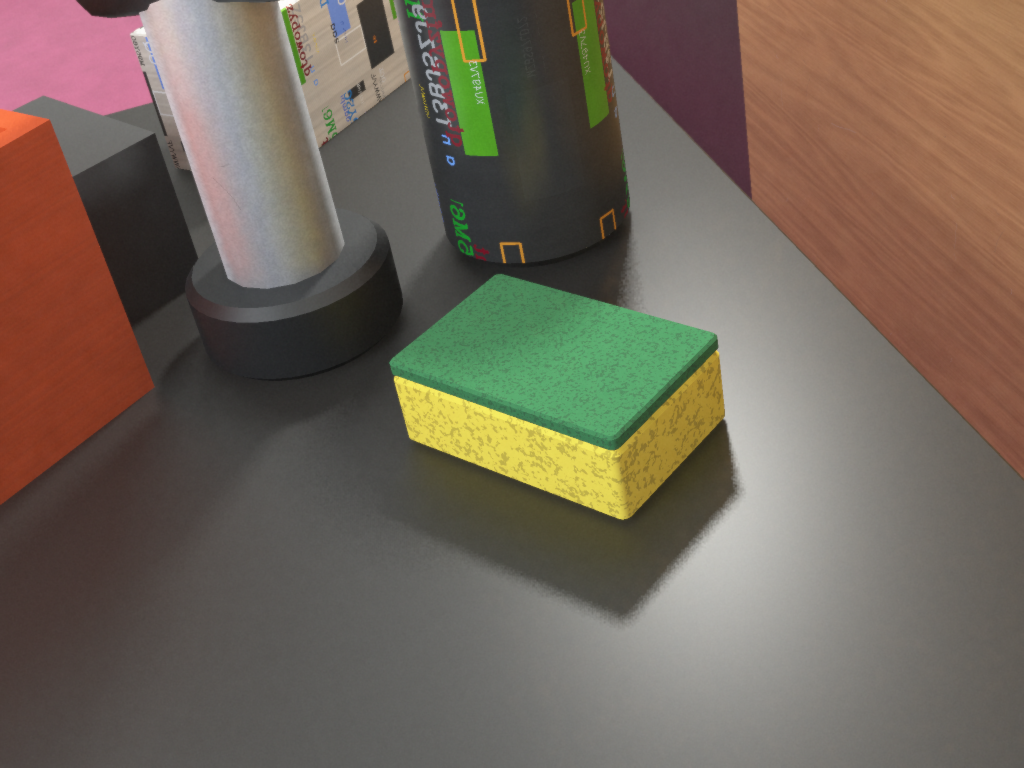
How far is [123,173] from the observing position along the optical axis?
59.5 cm

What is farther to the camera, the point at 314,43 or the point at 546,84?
the point at 314,43

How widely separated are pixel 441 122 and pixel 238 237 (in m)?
0.094

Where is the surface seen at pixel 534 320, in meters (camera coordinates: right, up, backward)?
(0.008, 0.023, -0.503)

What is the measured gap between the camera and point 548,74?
21.59 inches

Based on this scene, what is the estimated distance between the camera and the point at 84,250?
1.747 ft

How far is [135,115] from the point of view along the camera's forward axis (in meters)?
0.809

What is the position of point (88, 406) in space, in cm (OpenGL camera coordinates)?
(-16.5, -0.9, -55.2)

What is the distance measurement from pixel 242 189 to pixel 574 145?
5.27 inches

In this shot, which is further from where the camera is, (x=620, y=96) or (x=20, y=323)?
(x=620, y=96)

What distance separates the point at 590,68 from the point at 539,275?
8.9cm

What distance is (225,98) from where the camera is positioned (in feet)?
1.667

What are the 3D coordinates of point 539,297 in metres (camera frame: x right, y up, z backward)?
(0.010, 0.031, -0.514)

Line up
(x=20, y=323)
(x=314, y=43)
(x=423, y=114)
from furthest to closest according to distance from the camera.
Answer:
1. (x=314, y=43)
2. (x=423, y=114)
3. (x=20, y=323)

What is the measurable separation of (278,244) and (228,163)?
0.124ft

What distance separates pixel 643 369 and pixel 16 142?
0.766 feet

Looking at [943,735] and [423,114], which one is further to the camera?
[423,114]

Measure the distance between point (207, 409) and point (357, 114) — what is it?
25.0 centimetres

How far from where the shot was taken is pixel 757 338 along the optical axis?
534 mm

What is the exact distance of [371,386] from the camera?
0.551 meters

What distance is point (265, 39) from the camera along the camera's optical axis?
1.661 feet

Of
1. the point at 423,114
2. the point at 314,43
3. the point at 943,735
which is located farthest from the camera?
the point at 314,43

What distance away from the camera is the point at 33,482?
537mm
